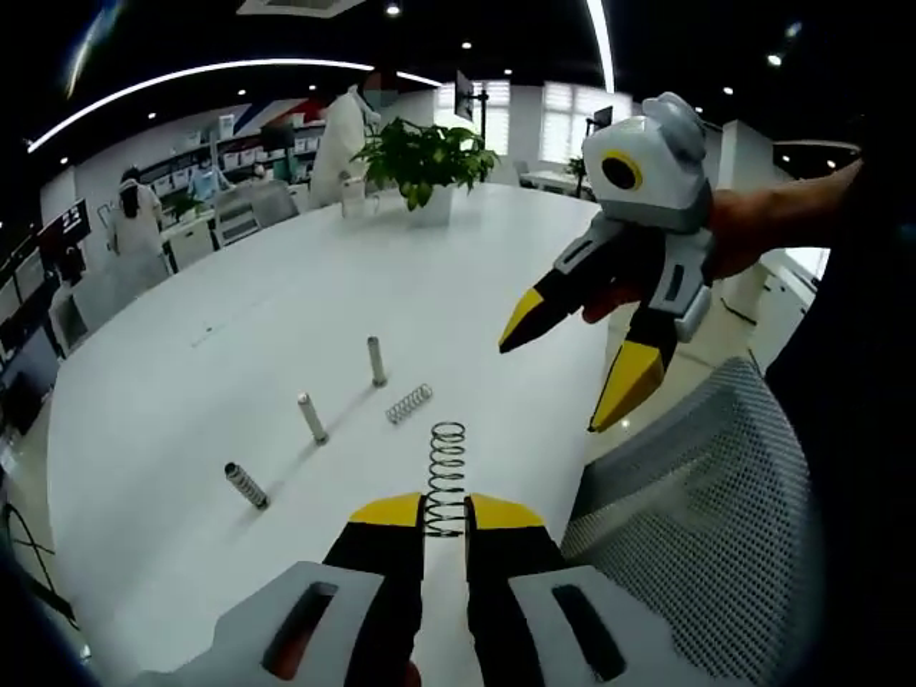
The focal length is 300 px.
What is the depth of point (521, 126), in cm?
414.1
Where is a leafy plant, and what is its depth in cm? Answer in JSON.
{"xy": [421, 158], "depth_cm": 65.7}
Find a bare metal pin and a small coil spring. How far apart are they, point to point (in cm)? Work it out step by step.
Bare metal pin: pixel (307, 407), depth ≈ 23.1 cm
Small coil spring: pixel (421, 394), depth ≈ 31.0 cm
Offset across the image ≈ 9.0 cm
Depth offset = 31.0 − 23.1 = 7.9 cm
Total distance = √(offset across the image² + depth offset²) = √(9.0² + 7.9²) = 12.0 cm
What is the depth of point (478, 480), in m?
0.24
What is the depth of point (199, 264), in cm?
72.1
